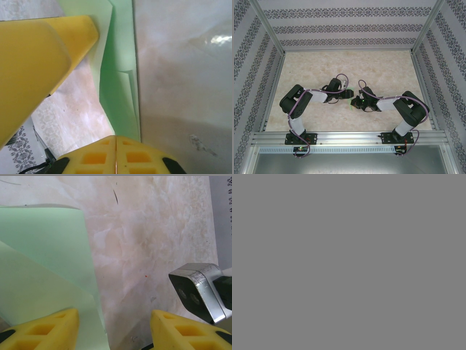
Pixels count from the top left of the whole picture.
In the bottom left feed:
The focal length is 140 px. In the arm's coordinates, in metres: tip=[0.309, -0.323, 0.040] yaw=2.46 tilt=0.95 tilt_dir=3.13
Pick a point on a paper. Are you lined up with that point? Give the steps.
Paper: pixel (43, 259)
Spot straight below the gripper: (93, 310)
Offset right in the picture ≈ -0.037 m
Offset up in the picture ≈ 0.037 m
Picture right, in the arm's axes = (cos(yaw), sin(yaw)) = (cos(2.46), sin(2.46)) = (-0.777, 0.630)
Picture up, in the arm's axes = (-sin(yaw), cos(yaw)) = (-0.630, -0.777)
Move = offset right × picture right + offset up × picture up = -0.037 × (-0.777, 0.630) + 0.037 × (-0.630, -0.777) = (0.005, -0.052) m
Goal = tip + move = (0.309, -0.323) + (0.005, -0.052) = (0.314, -0.375) m
Distance to move = √(0.005² + (-0.052)²) = 0.052 m
Lined up (within 0.02 m)? 0.052 ≥ 0.02, so no
